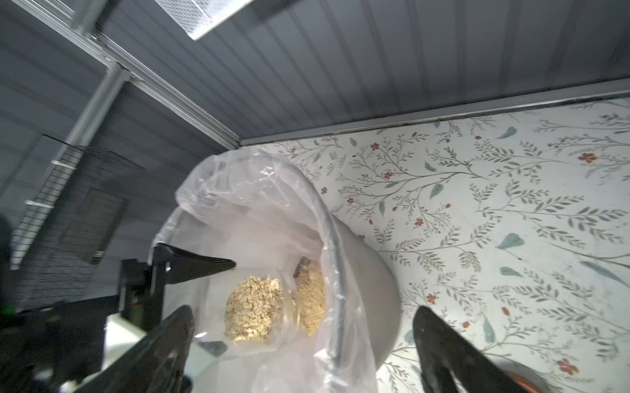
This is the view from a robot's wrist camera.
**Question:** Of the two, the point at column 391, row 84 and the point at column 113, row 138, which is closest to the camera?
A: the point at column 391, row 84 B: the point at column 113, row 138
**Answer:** A

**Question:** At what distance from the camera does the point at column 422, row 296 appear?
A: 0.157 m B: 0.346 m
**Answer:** B

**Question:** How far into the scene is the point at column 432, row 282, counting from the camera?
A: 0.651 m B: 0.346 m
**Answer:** B

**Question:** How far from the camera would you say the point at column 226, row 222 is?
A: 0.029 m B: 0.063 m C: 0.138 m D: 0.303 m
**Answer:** D

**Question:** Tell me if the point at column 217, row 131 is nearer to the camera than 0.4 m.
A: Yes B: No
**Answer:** B

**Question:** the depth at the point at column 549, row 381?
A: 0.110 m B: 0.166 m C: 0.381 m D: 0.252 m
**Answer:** D

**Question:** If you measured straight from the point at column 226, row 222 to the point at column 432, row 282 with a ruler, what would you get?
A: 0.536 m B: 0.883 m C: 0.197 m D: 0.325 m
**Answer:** D

